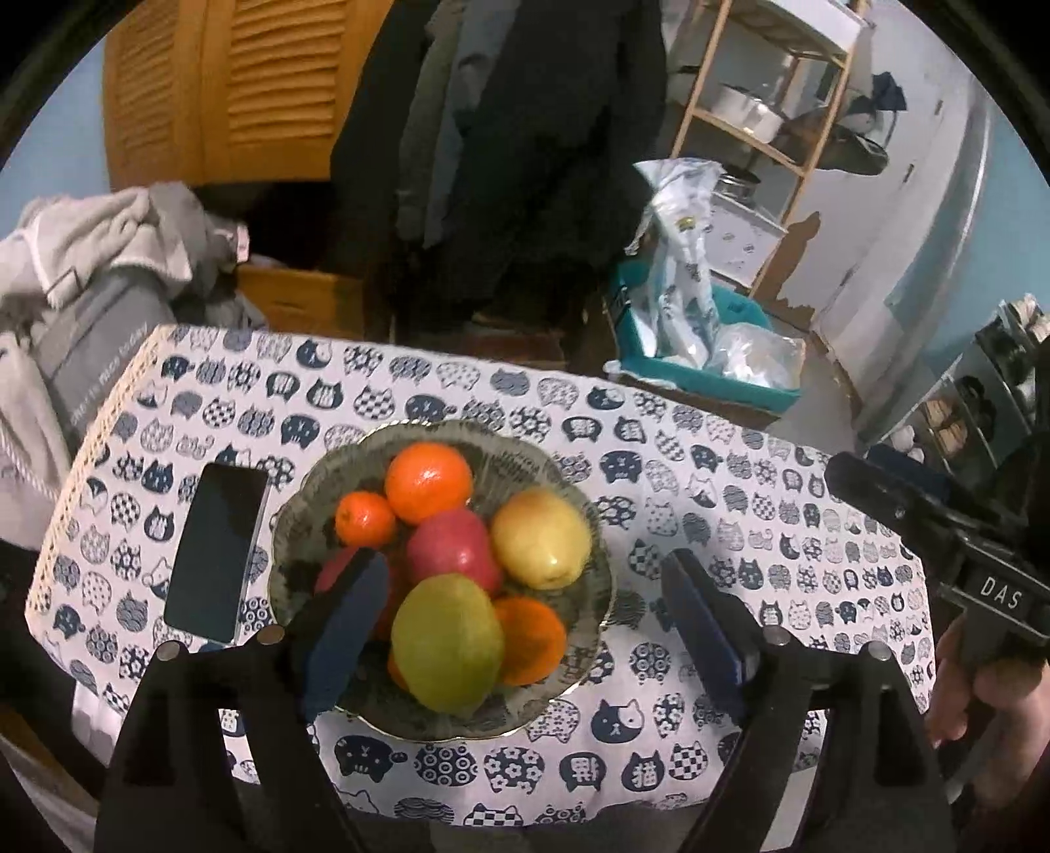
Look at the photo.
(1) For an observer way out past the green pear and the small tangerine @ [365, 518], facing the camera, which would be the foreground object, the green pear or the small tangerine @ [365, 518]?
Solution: the small tangerine
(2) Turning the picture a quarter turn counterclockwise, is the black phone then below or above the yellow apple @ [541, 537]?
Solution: below
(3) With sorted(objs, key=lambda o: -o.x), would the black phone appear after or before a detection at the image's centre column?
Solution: after
